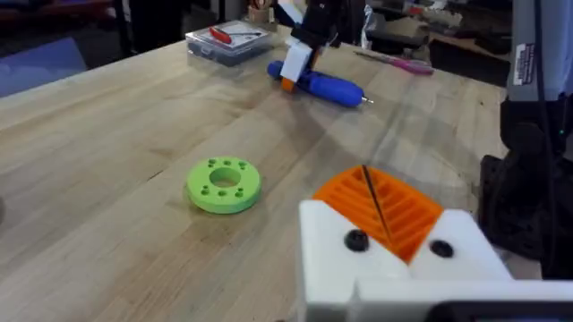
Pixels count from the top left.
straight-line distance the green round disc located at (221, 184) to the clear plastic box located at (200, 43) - 0.44 m
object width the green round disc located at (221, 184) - 0.09 m
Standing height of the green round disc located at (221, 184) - 0.02 m
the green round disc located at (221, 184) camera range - 0.41 m
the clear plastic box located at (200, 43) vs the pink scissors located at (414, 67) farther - the pink scissors
